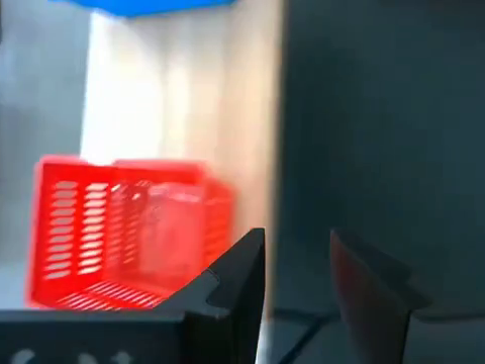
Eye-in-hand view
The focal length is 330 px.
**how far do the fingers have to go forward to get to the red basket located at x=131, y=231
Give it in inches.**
6.1

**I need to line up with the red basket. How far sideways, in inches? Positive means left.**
5.1

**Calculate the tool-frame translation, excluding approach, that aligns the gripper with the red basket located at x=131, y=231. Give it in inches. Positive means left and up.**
[5.1, -3.1]

